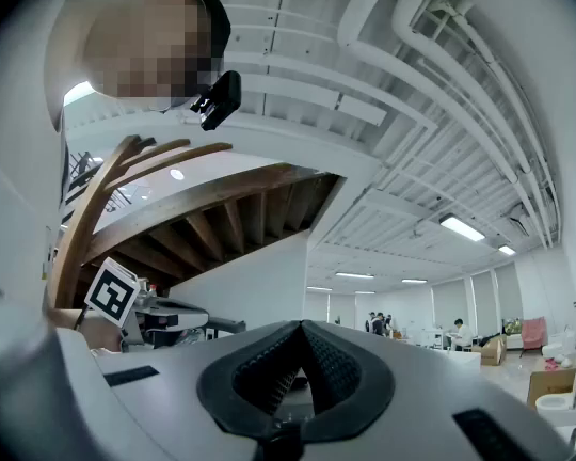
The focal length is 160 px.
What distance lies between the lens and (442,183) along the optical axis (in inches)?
50.39

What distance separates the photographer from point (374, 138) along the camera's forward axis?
3.325ft

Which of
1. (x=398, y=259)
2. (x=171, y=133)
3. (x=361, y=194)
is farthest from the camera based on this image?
(x=398, y=259)

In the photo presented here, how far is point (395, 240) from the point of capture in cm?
261.2

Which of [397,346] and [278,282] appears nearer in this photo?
[397,346]

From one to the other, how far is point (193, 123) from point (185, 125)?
7.6cm

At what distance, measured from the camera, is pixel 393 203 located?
1621mm

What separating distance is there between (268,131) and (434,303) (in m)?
6.875

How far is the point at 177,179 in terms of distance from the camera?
1.016m

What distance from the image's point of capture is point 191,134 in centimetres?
103.8

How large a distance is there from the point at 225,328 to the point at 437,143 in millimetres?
2555

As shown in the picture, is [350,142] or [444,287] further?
[444,287]

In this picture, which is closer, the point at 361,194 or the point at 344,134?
the point at 344,134

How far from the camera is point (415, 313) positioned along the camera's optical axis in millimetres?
4260

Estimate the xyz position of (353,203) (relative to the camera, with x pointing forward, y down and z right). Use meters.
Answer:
(1.576, -0.288, 0.673)

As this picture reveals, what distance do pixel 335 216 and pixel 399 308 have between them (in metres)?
5.546

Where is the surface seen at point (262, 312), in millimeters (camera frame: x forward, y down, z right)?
(1921, 1037, -336)

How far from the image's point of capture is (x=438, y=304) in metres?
3.850

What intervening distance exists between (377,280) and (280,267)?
4.214 metres

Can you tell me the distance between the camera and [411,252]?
116.37 inches

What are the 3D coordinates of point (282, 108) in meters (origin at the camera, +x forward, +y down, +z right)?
(1.055, -0.908, -0.061)

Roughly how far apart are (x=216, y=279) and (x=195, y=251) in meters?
0.506

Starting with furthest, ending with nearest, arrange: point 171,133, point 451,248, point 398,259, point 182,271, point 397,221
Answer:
1. point 398,259
2. point 451,248
3. point 397,221
4. point 182,271
5. point 171,133
